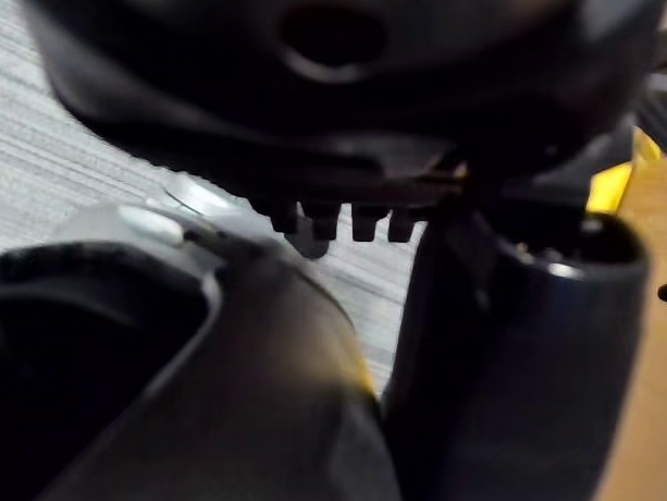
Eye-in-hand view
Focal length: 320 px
farther one between the point at [300, 390] and the point at [3, 59]	the point at [3, 59]
depth to the point at [647, 145]	0.535 m
farthest of the point at [654, 173] and the point at [425, 188]	the point at [654, 173]
depth of the point at [218, 270]	0.120 m
